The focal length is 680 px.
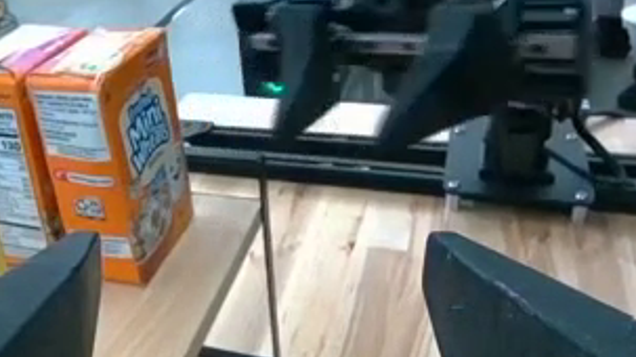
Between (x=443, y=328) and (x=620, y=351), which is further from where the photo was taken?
(x=443, y=328)

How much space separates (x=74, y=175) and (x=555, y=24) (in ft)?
0.769

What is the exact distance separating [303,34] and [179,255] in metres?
0.141

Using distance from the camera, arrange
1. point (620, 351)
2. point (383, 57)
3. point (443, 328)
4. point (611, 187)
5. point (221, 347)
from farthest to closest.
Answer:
1. point (611, 187)
2. point (221, 347)
3. point (383, 57)
4. point (443, 328)
5. point (620, 351)

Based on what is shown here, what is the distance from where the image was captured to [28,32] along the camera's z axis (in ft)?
1.144

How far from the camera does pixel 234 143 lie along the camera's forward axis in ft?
2.522

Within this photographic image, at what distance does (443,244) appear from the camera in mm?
105

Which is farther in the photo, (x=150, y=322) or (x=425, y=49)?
(x=150, y=322)

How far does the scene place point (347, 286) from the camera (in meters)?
0.580

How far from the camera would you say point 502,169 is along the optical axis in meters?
0.668

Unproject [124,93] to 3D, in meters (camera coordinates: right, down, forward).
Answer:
(-0.093, -0.041, 0.317)

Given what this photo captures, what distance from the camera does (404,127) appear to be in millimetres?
297

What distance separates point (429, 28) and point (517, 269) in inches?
10.30

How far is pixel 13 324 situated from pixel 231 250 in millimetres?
319

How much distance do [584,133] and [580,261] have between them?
0.144 metres

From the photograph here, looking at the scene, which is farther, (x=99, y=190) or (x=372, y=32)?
(x=372, y=32)

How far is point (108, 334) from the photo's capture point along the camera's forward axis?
1.077ft

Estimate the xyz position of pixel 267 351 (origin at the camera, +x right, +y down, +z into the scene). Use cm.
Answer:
(-3.9, 13.0, 51.8)

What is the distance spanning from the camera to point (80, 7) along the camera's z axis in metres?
3.939

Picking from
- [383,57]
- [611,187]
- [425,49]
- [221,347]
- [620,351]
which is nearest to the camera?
[620,351]

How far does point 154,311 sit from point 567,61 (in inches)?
9.12

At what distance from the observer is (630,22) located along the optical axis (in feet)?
8.582

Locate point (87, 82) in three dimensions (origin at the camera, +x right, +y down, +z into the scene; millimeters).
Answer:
(-105, -43, 296)
